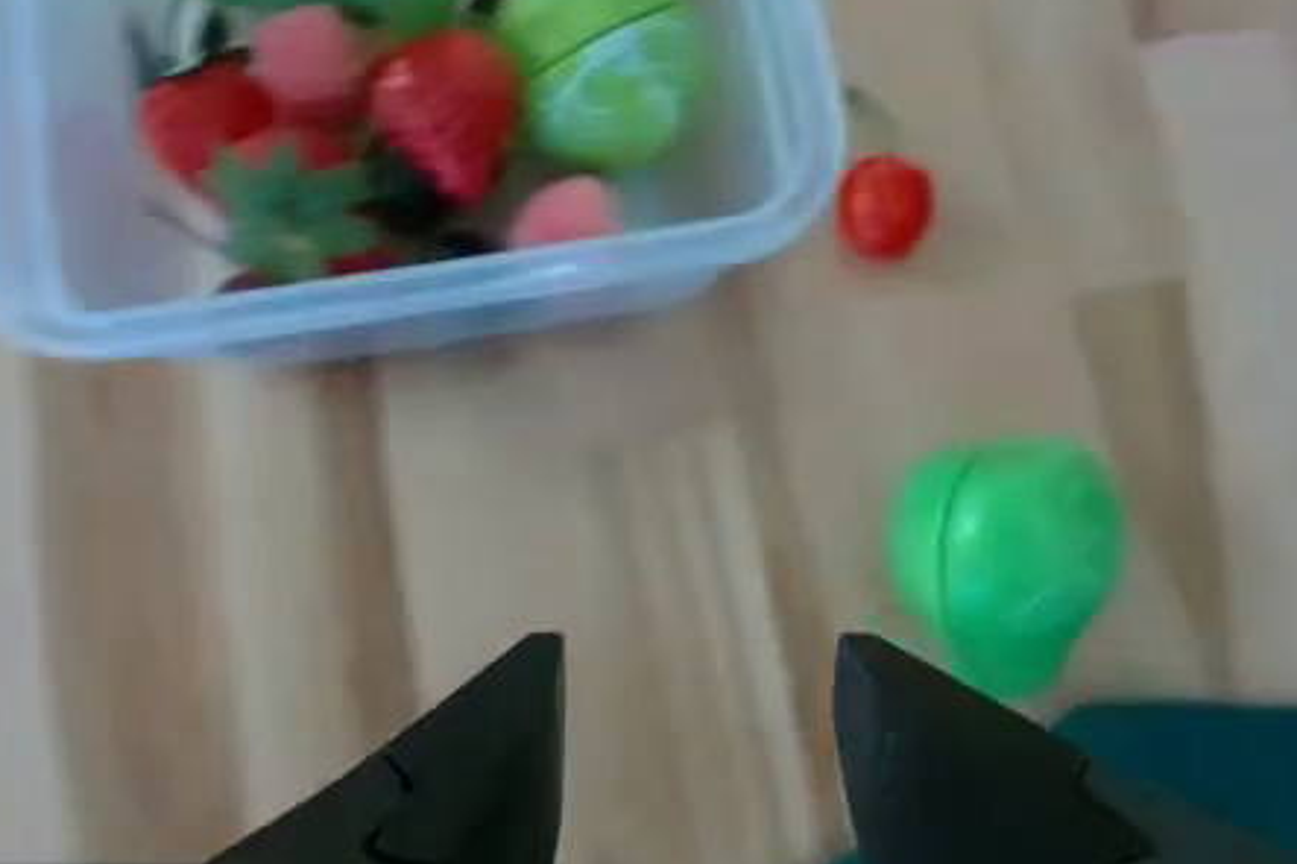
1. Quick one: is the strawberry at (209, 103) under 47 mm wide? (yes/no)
yes
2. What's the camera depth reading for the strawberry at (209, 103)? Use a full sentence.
The distance from the camera to the strawberry at (209, 103) comes out to 233 mm.
